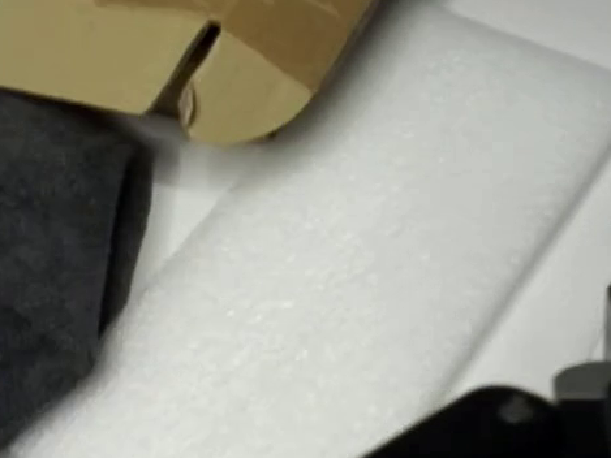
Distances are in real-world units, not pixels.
1. dist the spot at pixel (495, 163) to the spot at pixel (151, 336)? Roughly is fine.
around 14 cm
2. How far would I have to move to get from the spot at pixel (379, 234) to the spot at pixel (33, 69) in a straight line? Roughly is fine.
around 15 cm
3. What's the distance from my viewpoint to the spot at pixel (241, 133)? Roughly is fine.
around 34 cm
4. what is distance of the spot at pixel (151, 336) to the camera
Roughly is fine.
around 34 cm
5. what depth is the spot at pixel (33, 69) at
Roughly is fine.
around 38 cm
